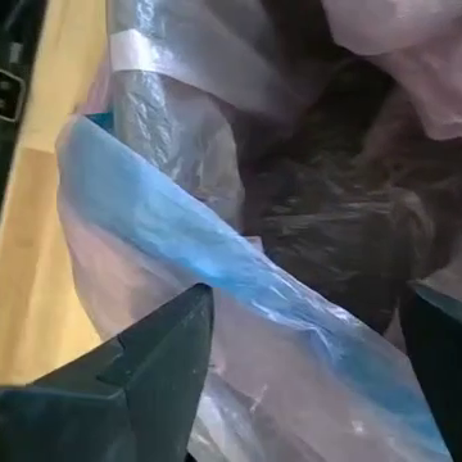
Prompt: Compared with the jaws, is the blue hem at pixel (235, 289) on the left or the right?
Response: left

